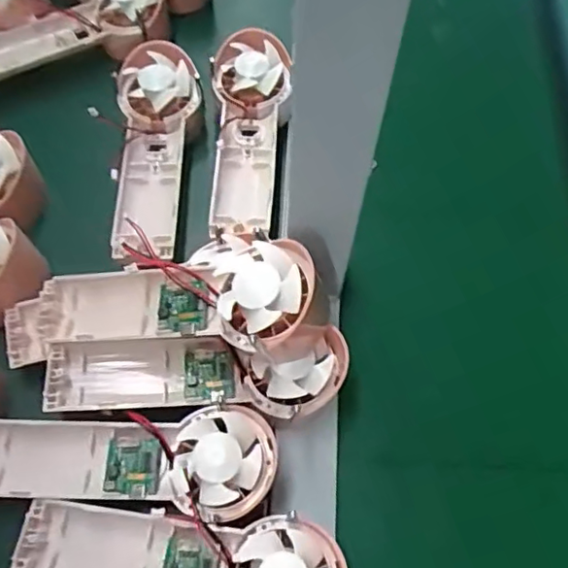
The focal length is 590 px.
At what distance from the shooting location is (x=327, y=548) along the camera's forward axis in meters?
0.313

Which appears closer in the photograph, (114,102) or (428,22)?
(114,102)

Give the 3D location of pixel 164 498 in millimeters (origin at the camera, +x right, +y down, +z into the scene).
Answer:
(-66, 118, 324)

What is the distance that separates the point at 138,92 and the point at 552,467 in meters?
0.384

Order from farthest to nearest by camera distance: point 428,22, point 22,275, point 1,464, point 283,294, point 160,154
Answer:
point 428,22 > point 160,154 > point 22,275 > point 1,464 > point 283,294

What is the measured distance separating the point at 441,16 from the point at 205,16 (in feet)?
0.704

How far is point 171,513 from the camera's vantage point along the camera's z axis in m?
0.322

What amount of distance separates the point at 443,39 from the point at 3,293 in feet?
1.363

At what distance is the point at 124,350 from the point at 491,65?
454mm

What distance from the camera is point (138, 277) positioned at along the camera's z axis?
1.146 ft

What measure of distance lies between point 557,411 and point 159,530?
30.4cm

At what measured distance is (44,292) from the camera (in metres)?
0.362

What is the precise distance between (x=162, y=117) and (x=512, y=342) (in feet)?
1.015

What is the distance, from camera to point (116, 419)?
1.124 feet

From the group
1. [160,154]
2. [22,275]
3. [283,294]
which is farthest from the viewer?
[160,154]

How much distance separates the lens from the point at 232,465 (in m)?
0.316

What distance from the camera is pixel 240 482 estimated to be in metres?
0.322

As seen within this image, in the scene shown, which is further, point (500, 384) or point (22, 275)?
point (500, 384)

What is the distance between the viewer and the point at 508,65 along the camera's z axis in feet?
1.947

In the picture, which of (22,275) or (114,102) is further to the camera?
(114,102)

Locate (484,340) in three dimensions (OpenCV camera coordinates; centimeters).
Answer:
(15.0, 4.2, 43.8)

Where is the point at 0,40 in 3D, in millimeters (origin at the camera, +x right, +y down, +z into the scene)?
(-224, -192, 469)

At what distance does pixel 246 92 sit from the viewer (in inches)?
17.60
